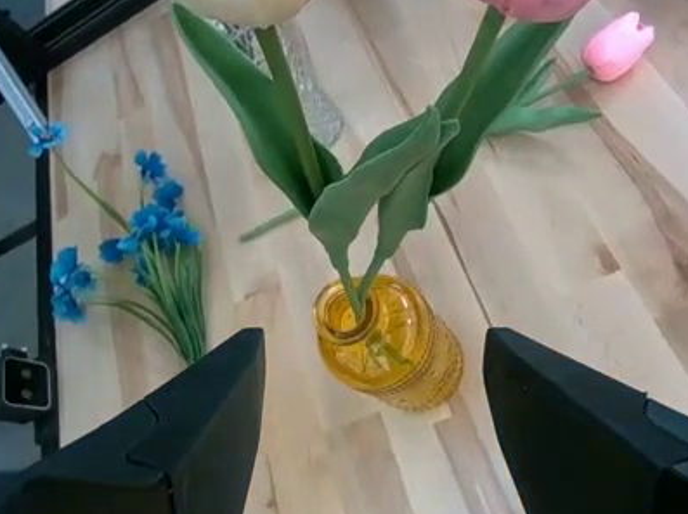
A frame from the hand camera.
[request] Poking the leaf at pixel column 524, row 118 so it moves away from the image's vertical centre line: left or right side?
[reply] Left.
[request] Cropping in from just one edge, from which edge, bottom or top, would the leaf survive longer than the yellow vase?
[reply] Bottom.
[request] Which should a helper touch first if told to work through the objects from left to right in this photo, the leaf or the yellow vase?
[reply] The yellow vase.
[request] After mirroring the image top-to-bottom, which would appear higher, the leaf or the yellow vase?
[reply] The yellow vase.
